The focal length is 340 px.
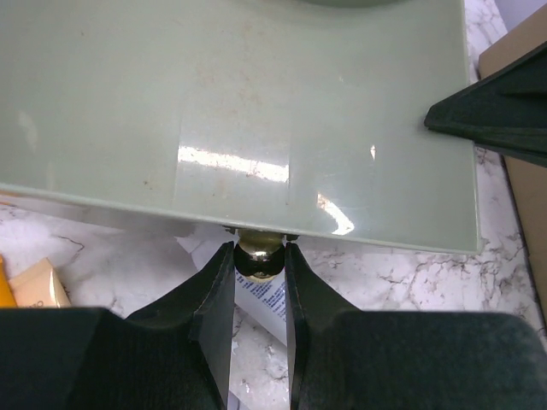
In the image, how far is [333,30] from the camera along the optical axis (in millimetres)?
222

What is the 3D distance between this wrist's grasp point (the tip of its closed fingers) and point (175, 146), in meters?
0.07

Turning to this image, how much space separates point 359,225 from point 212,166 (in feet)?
0.28

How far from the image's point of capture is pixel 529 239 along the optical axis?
16.14 inches

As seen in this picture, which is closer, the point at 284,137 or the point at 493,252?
the point at 284,137

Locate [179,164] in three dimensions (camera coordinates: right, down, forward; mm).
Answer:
(-48, -22, 164)

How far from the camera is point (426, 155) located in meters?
0.19

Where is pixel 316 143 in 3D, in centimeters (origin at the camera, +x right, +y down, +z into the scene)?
(2.4, -4.0, 20.3)

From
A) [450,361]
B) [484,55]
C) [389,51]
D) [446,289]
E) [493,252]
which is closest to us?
[450,361]

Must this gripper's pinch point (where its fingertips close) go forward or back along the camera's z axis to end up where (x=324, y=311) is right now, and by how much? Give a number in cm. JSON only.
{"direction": "back", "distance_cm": 7.3}

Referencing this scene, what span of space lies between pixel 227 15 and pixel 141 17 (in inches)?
1.99

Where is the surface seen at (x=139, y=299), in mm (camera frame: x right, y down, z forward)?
(-81, 53, 196)

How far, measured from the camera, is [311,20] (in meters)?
0.22

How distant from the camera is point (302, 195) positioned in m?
0.19

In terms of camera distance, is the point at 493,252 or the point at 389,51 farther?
the point at 493,252

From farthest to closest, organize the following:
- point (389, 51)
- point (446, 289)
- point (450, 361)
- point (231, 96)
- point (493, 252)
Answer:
point (493, 252), point (446, 289), point (389, 51), point (231, 96), point (450, 361)

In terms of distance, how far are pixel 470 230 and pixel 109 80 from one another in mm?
194

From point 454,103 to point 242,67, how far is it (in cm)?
12.0

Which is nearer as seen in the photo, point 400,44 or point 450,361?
point 450,361

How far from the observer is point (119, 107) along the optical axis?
0.16 m

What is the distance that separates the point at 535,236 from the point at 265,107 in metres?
0.39

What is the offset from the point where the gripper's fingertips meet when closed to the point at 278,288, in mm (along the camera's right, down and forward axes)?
(8, 28, 49)

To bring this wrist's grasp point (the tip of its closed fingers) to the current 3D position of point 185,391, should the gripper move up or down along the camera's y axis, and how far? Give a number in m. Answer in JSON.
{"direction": "down", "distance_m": 0.018}

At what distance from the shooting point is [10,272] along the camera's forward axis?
171mm

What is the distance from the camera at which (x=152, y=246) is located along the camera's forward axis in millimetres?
208

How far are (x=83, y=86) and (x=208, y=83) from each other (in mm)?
61

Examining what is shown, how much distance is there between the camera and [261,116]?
0.642 ft
